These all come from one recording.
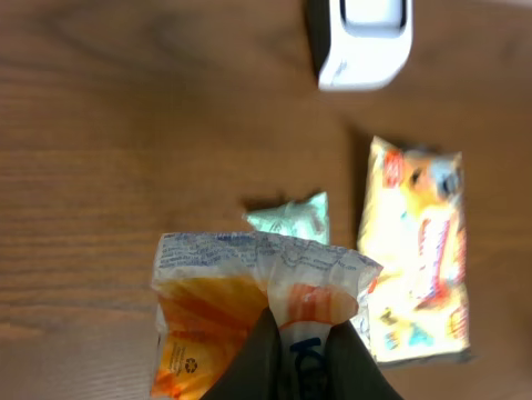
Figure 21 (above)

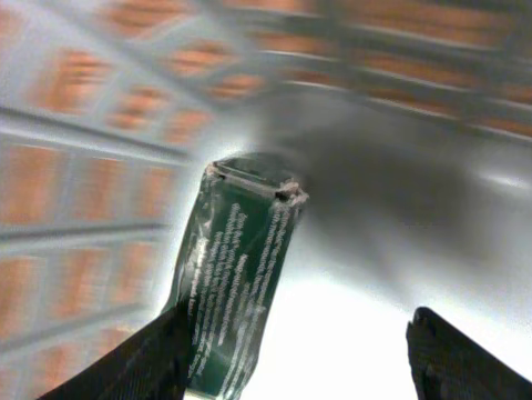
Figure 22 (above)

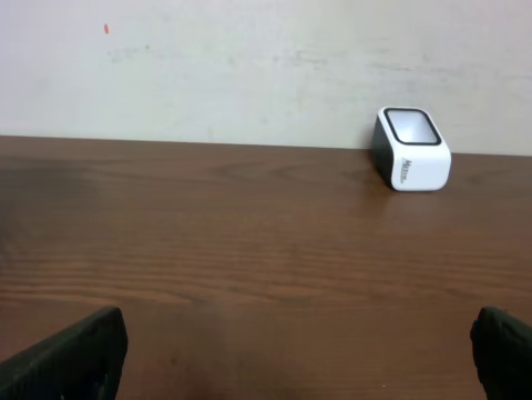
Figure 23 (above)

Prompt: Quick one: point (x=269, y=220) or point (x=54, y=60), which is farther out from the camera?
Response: point (x=54, y=60)

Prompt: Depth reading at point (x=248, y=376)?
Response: 26.3 centimeters

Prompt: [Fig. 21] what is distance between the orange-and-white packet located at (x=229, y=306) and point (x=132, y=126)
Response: 25.6 centimeters

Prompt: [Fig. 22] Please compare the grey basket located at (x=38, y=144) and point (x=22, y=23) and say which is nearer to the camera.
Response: point (x=22, y=23)

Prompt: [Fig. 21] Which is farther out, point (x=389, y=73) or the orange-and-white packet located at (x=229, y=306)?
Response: point (x=389, y=73)

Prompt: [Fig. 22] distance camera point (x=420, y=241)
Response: 12.7 centimeters

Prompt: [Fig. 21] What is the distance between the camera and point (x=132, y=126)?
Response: 32.0 centimeters

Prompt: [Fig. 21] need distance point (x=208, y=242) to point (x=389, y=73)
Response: 31.7 centimeters

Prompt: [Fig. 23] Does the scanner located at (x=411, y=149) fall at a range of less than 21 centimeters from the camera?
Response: no

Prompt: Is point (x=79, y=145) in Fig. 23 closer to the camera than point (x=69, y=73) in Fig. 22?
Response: no

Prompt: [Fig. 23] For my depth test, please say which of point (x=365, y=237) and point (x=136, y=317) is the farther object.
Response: point (x=365, y=237)

